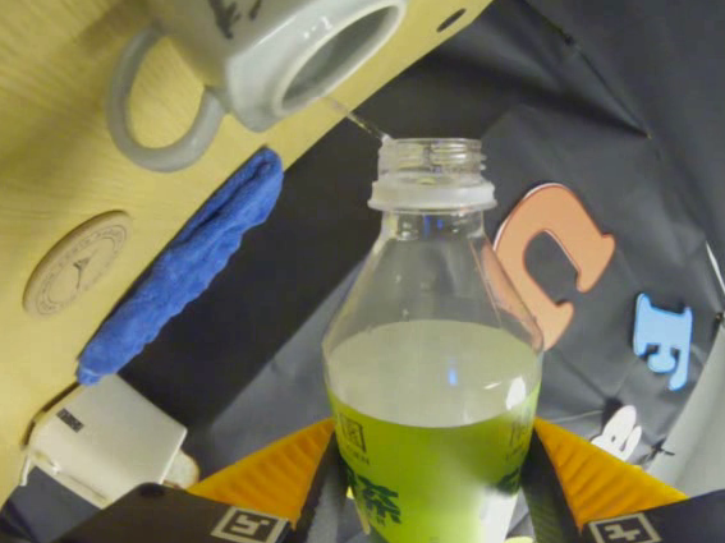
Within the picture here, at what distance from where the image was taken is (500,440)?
0.309 ft

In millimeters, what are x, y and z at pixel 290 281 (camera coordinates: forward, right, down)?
(633, -109, 16)

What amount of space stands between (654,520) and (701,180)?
1.088 m

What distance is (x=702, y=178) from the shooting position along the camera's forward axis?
76.1 cm

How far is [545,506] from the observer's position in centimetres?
8.7

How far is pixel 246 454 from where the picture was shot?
566mm

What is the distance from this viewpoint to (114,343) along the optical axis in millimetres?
378

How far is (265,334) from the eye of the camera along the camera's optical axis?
24.00 inches

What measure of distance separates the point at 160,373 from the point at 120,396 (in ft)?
0.314

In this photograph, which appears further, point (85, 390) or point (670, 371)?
point (670, 371)

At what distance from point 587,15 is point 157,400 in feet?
3.709

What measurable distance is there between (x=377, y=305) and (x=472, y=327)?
0.077 ft

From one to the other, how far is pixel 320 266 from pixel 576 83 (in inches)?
25.00

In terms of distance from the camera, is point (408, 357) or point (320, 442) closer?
point (408, 357)

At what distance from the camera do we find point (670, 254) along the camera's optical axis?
798 millimetres

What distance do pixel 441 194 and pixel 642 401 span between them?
1074mm

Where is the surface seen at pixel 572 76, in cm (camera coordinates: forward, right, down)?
(68.0, 40.0, -44.8)

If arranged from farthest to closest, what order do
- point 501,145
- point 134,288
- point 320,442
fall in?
point 501,145 → point 134,288 → point 320,442

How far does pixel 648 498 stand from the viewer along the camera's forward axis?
68mm

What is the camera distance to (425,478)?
9.5 cm

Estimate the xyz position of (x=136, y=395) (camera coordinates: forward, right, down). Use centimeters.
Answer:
(50.5, -32.5, 19.2)

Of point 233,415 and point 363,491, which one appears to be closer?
point 363,491

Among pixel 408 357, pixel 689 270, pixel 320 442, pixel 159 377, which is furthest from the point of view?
pixel 689 270
